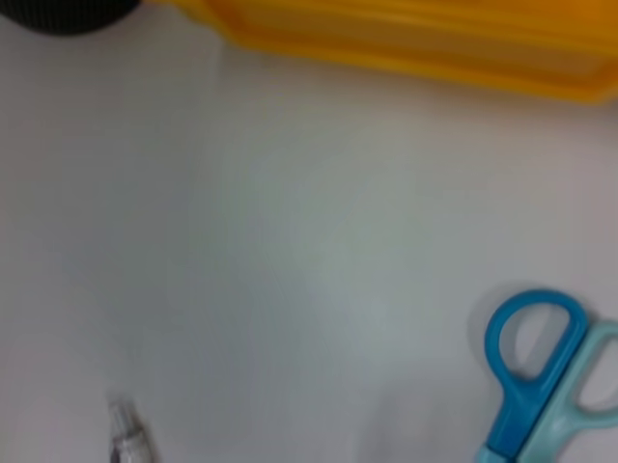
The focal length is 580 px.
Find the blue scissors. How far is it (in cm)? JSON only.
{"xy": [526, 395], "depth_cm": 18.5}
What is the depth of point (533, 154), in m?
0.191
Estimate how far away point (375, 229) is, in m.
0.197
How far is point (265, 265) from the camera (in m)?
0.202
